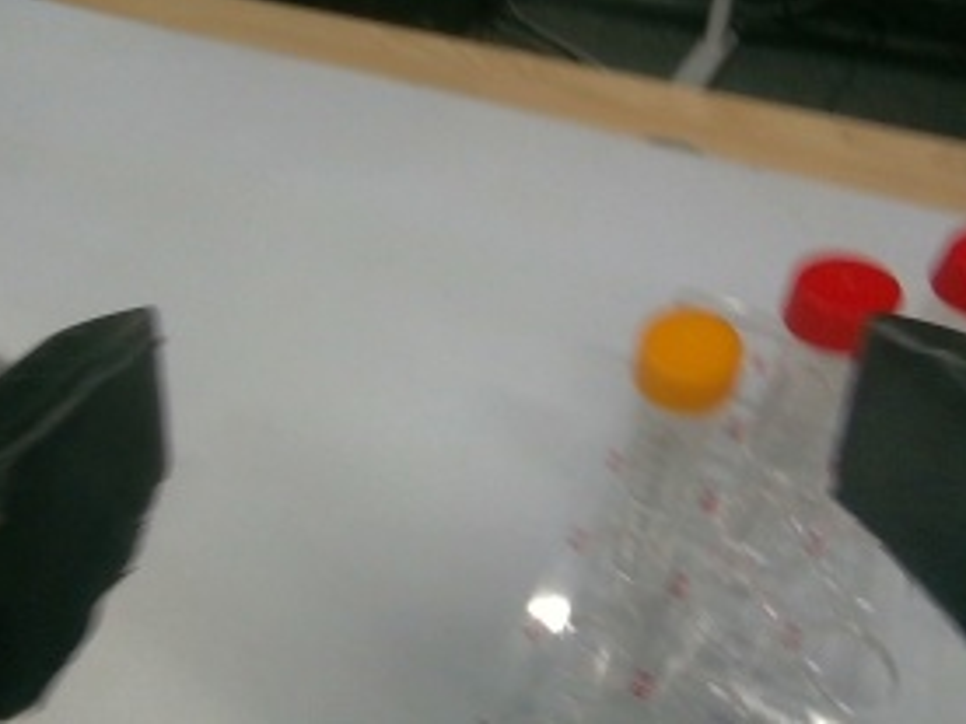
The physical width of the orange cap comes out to 20 millimetres.
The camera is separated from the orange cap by 150 millimetres.
